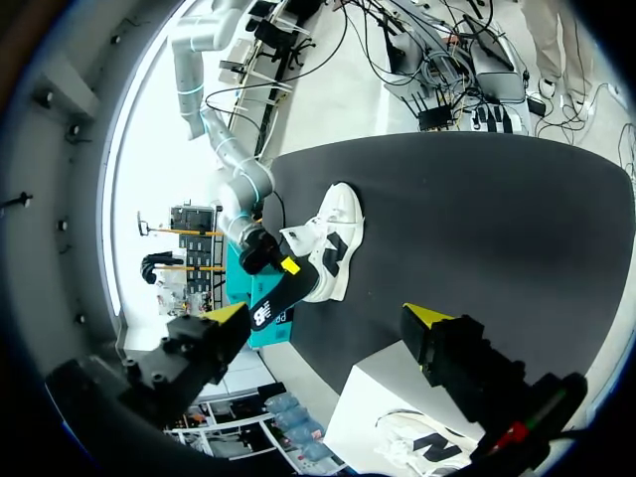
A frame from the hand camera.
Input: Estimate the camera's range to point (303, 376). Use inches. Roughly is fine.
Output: About 78 in.
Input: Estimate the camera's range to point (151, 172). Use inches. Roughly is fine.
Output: About 88 in.
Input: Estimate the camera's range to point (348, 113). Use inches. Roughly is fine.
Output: About 64 in.
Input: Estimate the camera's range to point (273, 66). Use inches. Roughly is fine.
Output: About 111 in.
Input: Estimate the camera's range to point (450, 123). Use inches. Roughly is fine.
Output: About 32 in.
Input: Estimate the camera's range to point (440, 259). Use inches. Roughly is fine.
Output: About 12 in.
